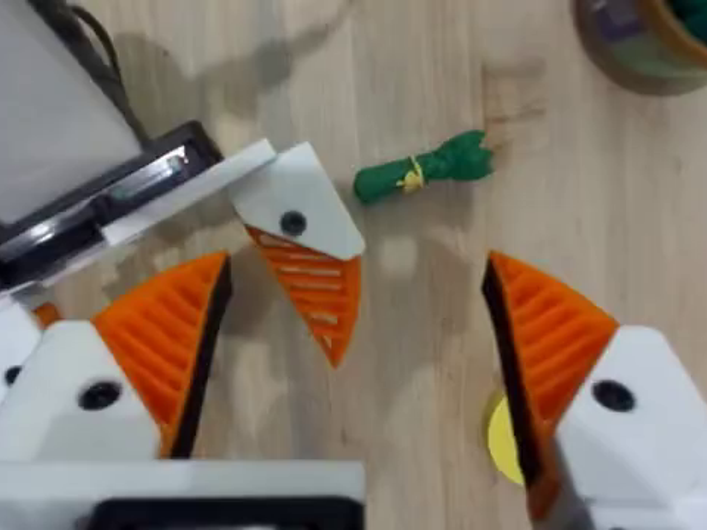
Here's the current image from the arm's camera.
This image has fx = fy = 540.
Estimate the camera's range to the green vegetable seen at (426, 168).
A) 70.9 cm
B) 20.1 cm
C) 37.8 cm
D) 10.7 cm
C

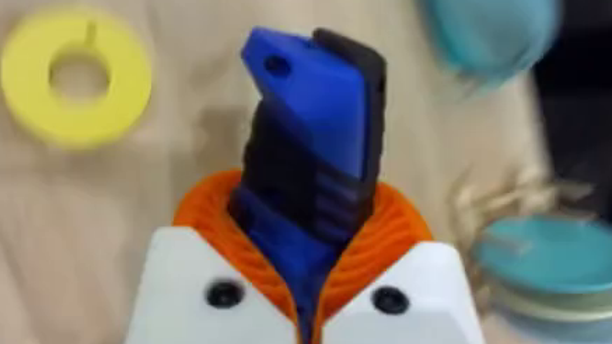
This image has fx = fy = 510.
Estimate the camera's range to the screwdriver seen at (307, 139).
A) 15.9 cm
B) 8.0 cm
A

